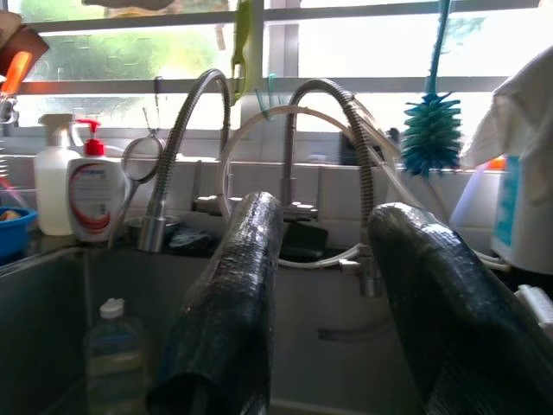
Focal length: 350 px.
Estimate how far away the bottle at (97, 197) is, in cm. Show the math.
Real size ≈ 19.4 cm
Opposite edges: (97, 121), (97, 241)
Size in pixels = 241 − 121 = 120 px
Depth = focal length × real size ÷ size in pixels = 350 × 19.4 ÷ 120 = 56.6 cm
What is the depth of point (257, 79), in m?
0.529
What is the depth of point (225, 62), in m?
0.581
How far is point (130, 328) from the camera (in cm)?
49.8
